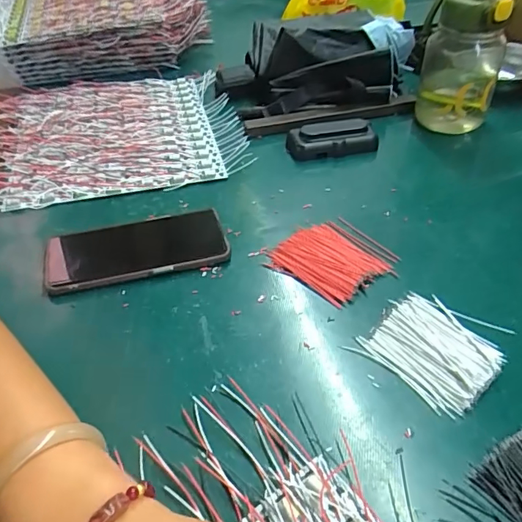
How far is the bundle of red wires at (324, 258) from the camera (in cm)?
43.4
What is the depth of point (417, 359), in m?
0.354
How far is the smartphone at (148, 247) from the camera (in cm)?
44.8
